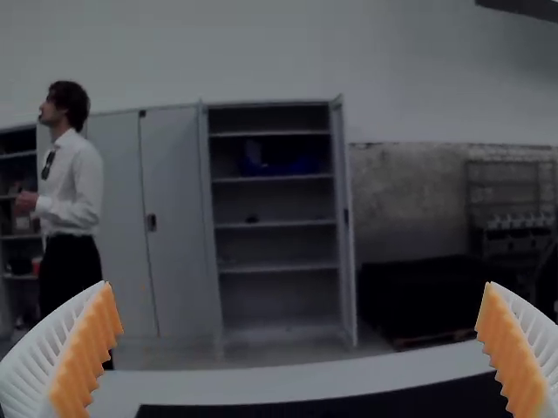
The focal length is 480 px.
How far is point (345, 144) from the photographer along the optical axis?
3.426 m

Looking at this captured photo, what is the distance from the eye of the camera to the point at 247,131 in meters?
3.738

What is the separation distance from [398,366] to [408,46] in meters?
3.628

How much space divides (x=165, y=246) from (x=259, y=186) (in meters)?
0.901

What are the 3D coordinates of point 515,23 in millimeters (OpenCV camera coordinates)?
(2267, -2078, 4275)

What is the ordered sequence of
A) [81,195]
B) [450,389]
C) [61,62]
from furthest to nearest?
[61,62] > [81,195] > [450,389]

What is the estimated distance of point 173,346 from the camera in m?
3.572

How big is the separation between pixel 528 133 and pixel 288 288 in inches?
110.88

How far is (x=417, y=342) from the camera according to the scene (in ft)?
10.945

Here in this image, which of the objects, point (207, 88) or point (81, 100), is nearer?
point (81, 100)

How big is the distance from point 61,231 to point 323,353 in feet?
7.046

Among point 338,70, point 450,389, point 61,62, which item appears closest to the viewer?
point 450,389

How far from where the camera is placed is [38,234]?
11.115ft

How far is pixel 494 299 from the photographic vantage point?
11.2cm

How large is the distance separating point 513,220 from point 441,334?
4.764ft

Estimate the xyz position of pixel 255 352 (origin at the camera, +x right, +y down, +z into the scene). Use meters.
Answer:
(-0.370, 1.012, 3.478)

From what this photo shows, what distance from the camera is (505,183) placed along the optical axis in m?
4.269

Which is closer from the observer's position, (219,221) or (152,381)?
(152,381)

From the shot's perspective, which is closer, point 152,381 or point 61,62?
point 152,381

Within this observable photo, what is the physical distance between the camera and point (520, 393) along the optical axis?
3.55 inches

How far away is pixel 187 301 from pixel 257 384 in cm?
260.5

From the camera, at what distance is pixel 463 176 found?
423.5cm

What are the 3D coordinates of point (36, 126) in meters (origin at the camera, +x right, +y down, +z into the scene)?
(-2.228, -0.756, 3.333)
